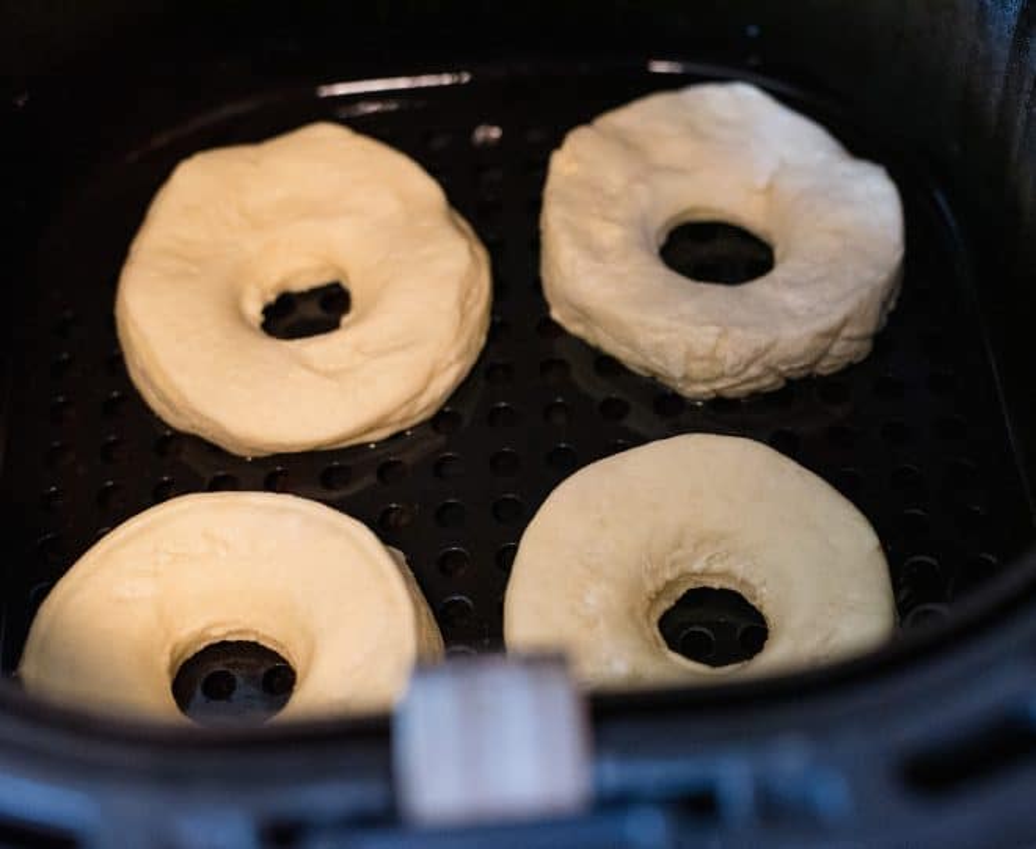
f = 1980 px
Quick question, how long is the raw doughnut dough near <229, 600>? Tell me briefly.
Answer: Taking its longest dimension, the raw doughnut dough near <229, 600> measures about 76 millimeters.
